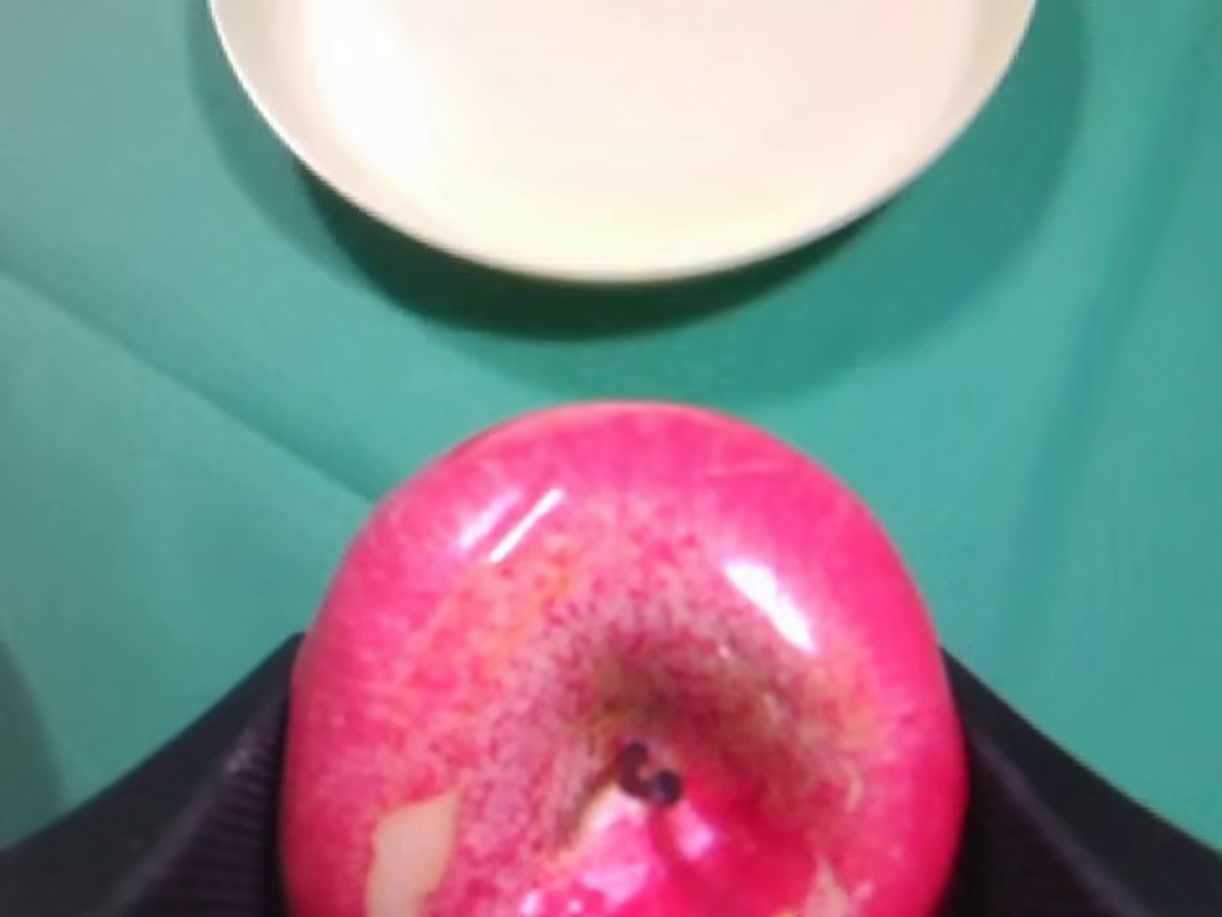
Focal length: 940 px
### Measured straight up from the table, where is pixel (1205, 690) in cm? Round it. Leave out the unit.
0

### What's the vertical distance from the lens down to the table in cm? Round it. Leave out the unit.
19

